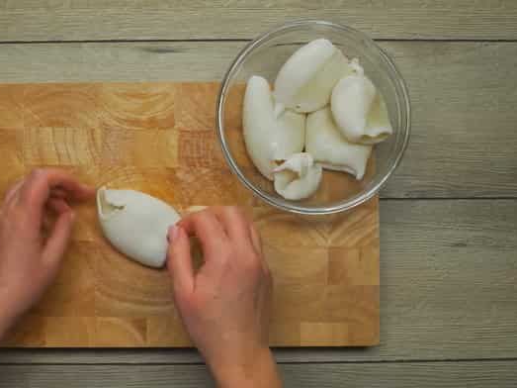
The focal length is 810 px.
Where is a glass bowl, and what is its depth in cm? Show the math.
Position in the image: (268, 68)
Edge pixels: (244, 48), (385, 181)
Size in the image = √((385 - 244)² + (181 - 48)²) = 194 px
Actual size ≈ 19.9 cm
Distance = focal length · actual size / size in the image = 810 · 19.9 / 194 = 83.1 cm
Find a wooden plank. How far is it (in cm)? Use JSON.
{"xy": [177, 177], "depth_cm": 84.2}
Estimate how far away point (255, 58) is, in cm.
84.4
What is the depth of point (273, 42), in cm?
84.4
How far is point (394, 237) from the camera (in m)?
0.872
